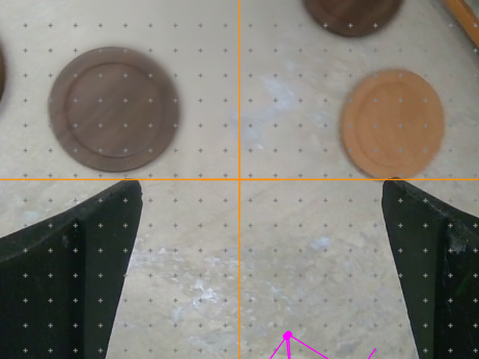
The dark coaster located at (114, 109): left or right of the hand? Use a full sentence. Relative to my fingers, the dark coaster located at (114, 109) is on my left.
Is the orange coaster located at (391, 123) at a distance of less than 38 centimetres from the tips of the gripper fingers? yes
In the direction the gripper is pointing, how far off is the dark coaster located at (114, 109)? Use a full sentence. Projected onto the approach axis, the distance from the fingertips to the dark coaster located at (114, 109) comes to 12 centimetres.
